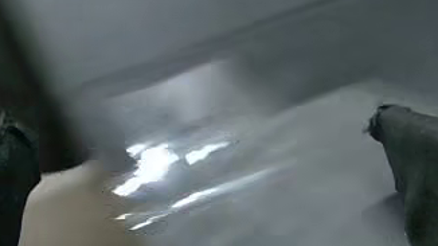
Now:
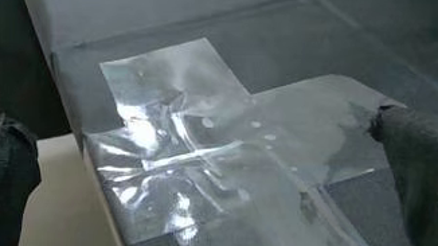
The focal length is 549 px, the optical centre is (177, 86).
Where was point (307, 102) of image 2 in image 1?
[331, 120]
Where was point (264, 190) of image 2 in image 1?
[302, 219]
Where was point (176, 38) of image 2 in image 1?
[184, 65]
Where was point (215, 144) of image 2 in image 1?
[239, 175]
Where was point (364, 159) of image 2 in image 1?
hidden
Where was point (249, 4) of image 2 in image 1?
[254, 22]
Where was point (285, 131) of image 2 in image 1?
[314, 152]
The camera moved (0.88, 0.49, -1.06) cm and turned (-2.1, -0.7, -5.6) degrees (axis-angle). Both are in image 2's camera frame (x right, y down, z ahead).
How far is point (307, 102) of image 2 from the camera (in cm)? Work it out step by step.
Match in image 1: (331, 120)
Lens distortion: small
With the camera's turn undone = (331, 120) rotated by (2.1, 0.7, 5.6) degrees = (335, 115)
Parallax in x = 335 − 307 = 28 px
Pixels from centre = 335 − 177 = 158 px
Depth = (focal length × move right − pixels from centre × move ahead) / parallax = (549 × 0.88 − 158 × (-1.06)) / 28 = (483.12 − (-167.48)) / 28 = 650.6 / 28 = 23.2 cm
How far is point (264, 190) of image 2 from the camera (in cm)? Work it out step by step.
Match in image 1: (302, 219)
Lens distortion: small
With the camera's turn undone = (302, 219) rotated by (2.1, 0.7, 5.6) degrees = (295, 210)
Parallax in x = 295 − 264 = 31 px
Pixels from centre = 295 − 177 = 118 px
Depth = (focal length × move right − pixels from centre × move ahead) / parallax = (549 × 0.88 − 118 × (-1.06)) / 31 = (483.12 − (-125.08)) / 31 = 608.2 / 31 = 19.6 cm
